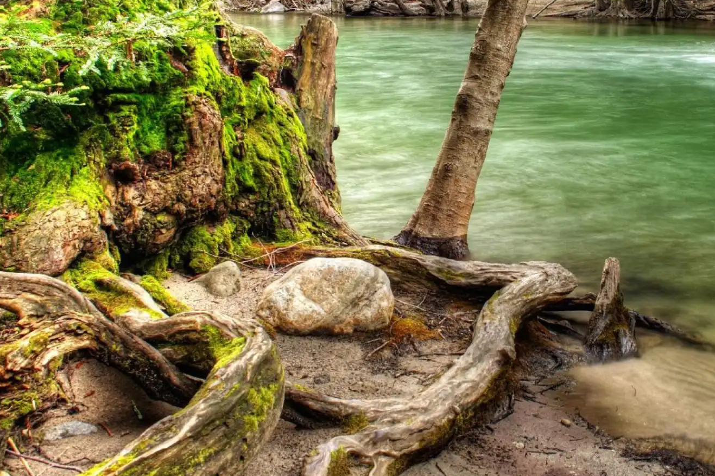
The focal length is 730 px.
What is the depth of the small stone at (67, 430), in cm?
241.4
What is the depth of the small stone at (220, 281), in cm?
364.8
